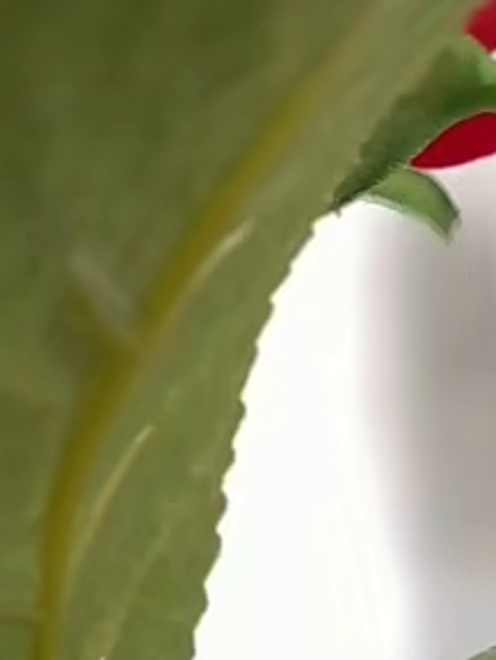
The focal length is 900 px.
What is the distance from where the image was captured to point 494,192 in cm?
22.3

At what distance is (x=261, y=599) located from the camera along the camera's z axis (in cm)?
20.9

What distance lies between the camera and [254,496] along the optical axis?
212 millimetres

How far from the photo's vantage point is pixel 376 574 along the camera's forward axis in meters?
0.21

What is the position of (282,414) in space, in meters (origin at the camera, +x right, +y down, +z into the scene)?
(0.008, 0.020, 0.214)

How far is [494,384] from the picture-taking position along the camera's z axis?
0.22 meters

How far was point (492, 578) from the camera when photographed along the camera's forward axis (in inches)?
8.41

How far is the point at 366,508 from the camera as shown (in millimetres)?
213

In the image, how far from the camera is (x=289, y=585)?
210 mm

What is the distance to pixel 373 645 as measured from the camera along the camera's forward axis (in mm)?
210
